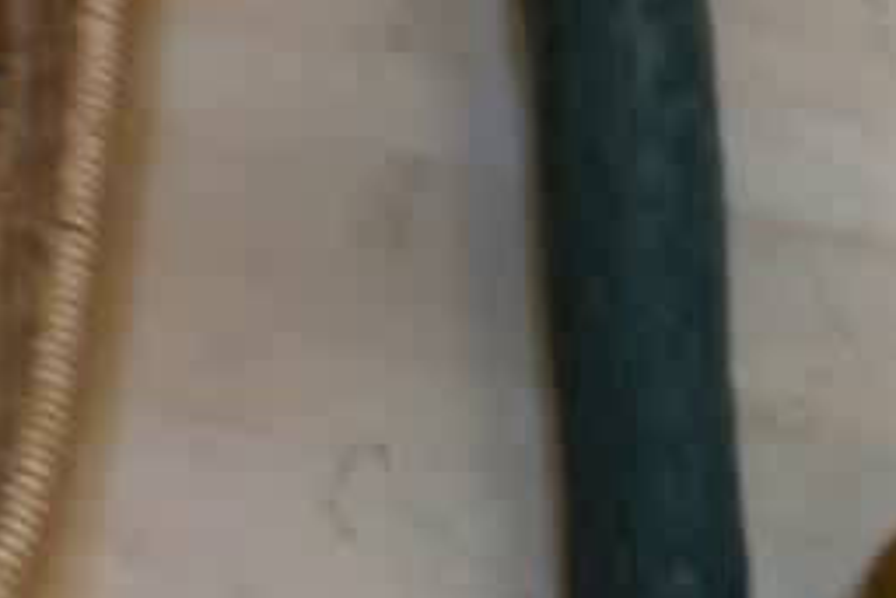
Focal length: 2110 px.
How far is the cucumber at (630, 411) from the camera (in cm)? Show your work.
Physical size ≈ 3.3 cm
Edges: (557, 415), (732, 407)
Apparent size = √((732 − 557)² + (415 − 407)²) = 175 px
Distance from the camera = focal length × physical size ÷ apparent size = 2110 × 3.3 ÷ 175 = 39.8 cm
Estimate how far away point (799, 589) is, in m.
0.419
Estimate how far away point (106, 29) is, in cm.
40.7
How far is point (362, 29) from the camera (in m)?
0.483
